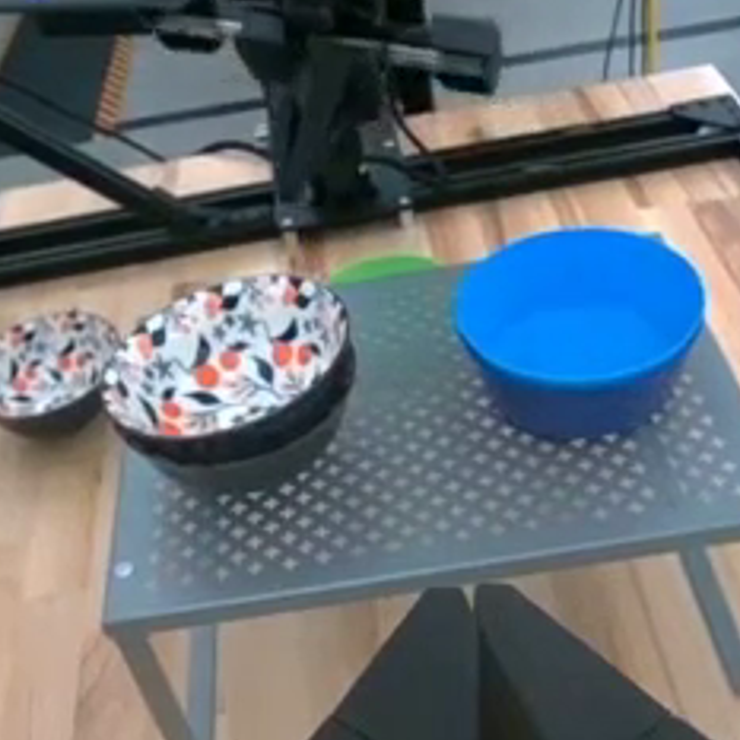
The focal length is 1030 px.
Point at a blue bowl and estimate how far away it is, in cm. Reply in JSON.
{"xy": [582, 303], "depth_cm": 54.2}
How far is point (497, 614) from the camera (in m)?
0.10
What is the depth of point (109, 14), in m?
0.54
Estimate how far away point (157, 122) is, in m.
2.81
